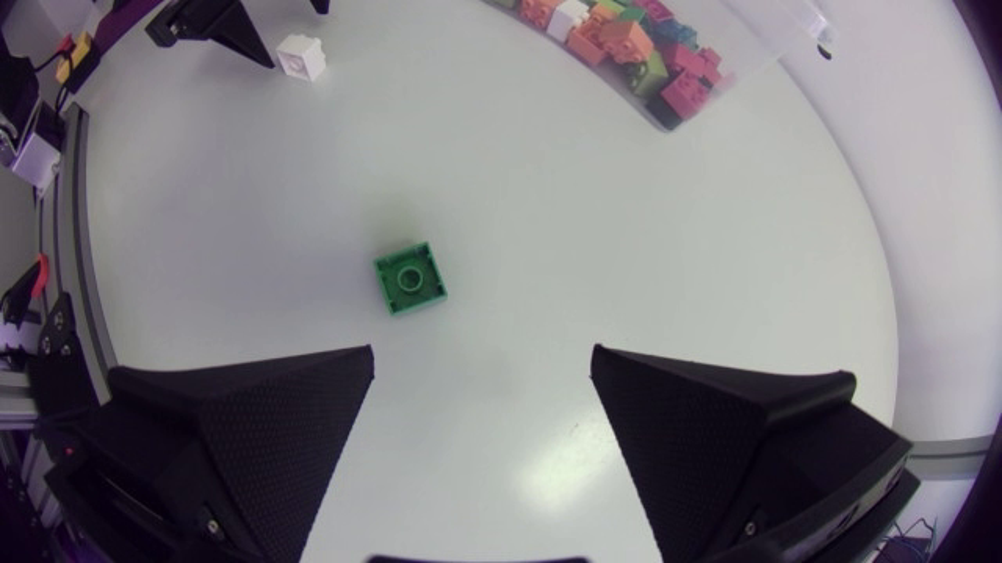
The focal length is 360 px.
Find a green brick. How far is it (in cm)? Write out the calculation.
Pixel: (412, 283)
Opposite edges: (382, 288), (437, 269)
Span in pixels = √((437 − 382)² + (288 − 269)²) = 58 px
Physical span ≈ 3.3 cm
Depth = focal length × physical span ÷ span in pixels = 360 × 3.3 ÷ 58 = 20.5 cm
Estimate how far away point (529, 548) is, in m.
0.175
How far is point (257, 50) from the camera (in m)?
0.169
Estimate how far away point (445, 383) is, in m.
0.195
